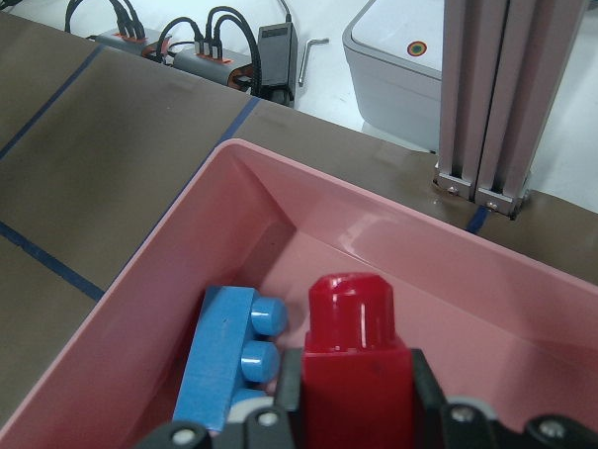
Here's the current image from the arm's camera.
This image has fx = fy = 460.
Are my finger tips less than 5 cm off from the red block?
Yes
